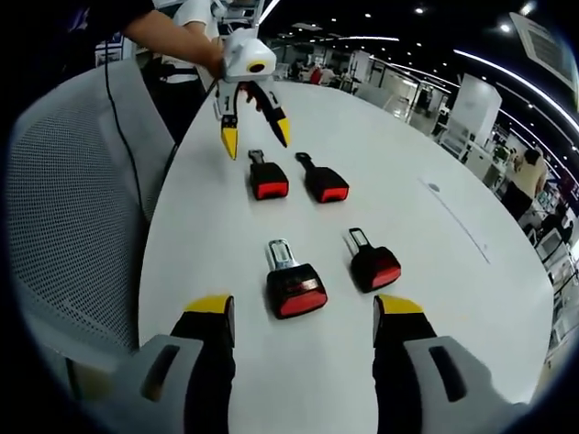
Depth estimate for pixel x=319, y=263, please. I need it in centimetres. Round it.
22 centimetres
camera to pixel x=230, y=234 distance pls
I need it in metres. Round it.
0.24 metres
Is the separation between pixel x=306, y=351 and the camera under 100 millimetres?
no
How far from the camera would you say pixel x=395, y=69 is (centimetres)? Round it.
375 centimetres
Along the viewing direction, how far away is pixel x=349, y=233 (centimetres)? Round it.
26 centimetres
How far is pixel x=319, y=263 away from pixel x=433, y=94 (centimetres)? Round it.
599 centimetres
